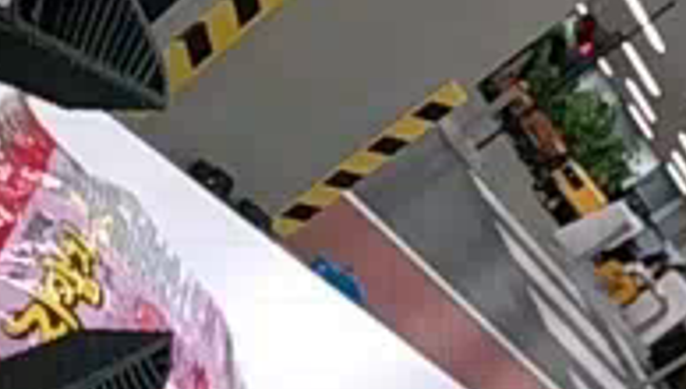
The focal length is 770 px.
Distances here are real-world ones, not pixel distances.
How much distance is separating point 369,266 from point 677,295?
7434 millimetres

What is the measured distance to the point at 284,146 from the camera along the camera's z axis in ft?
8.044

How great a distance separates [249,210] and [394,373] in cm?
170.5

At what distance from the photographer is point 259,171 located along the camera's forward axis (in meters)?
2.490

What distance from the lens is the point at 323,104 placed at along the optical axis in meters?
2.390

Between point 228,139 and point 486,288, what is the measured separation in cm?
277.9

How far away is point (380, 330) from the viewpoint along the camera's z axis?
2.680 feet

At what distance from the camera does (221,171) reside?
2388 mm

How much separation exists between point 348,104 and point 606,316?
7308mm

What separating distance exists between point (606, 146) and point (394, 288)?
586.9cm

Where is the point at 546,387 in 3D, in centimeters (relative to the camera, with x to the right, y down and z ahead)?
(122.3, 115.7, 447.3)

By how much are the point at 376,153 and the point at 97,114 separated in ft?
6.181

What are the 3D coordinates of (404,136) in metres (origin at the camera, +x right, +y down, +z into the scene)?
(0.204, -0.186, 2.463)

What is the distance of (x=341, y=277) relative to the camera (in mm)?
2606

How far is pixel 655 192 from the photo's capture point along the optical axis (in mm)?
9053

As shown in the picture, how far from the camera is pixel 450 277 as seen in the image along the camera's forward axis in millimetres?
4234

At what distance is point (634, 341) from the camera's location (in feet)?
30.227

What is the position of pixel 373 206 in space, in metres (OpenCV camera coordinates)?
(0.161, 0.064, 3.866)
